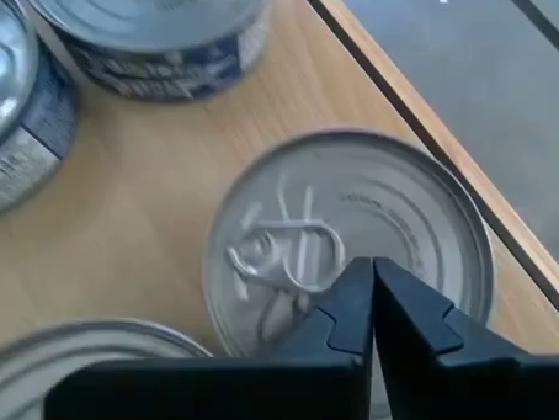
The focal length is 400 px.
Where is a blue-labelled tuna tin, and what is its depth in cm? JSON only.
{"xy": [165, 40], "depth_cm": 13.0}
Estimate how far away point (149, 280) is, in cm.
13.5
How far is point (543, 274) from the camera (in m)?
0.156
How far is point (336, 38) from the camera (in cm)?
18.0
